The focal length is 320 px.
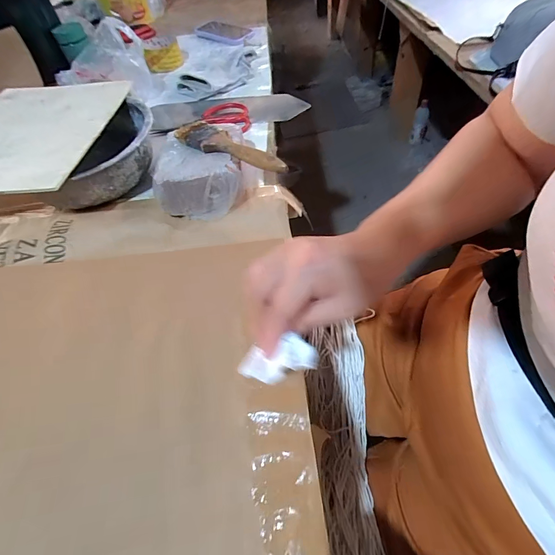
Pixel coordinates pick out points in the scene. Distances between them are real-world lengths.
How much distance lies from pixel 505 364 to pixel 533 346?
0.109 feet

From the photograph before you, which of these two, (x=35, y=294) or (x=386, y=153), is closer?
(x=35, y=294)

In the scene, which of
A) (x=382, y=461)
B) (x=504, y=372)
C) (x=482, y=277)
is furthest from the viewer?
(x=382, y=461)

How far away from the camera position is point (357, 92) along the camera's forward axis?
6.124 ft

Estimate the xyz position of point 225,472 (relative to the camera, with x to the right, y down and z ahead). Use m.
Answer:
(-0.044, 0.163, 0.268)

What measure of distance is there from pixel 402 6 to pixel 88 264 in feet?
5.056

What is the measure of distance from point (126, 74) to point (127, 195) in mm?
340

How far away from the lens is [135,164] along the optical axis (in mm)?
461

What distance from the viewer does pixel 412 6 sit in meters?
1.278

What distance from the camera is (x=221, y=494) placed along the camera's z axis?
0.258 metres

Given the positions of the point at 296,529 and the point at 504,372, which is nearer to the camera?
the point at 296,529

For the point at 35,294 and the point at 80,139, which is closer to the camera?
the point at 35,294

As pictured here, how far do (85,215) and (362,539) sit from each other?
0.521 meters

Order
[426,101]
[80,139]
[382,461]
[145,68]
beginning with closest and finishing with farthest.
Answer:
[382,461] → [80,139] → [145,68] → [426,101]

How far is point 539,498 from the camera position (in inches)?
8.39

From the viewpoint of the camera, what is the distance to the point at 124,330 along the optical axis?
33.5cm

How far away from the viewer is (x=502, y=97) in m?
0.292

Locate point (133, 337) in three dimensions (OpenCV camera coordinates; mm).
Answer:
(-149, 62, 333)

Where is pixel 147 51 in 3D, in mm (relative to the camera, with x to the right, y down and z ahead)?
(-300, -521, 741)

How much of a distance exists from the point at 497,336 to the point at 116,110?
23.19 inches

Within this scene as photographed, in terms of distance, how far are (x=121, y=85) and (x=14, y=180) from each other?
26.3cm

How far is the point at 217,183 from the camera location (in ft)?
1.338

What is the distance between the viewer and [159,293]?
0.336 metres
